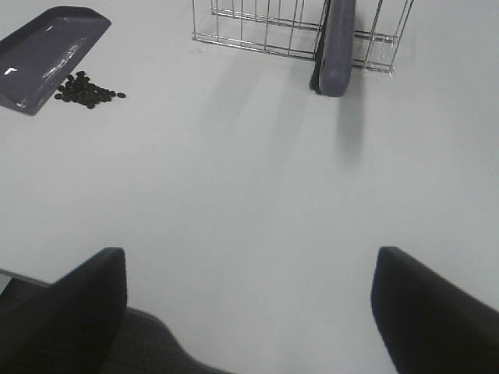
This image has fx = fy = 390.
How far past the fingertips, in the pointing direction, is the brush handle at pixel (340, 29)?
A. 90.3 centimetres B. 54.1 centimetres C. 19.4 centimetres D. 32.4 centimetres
D
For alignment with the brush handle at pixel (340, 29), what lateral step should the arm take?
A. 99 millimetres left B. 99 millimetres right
B
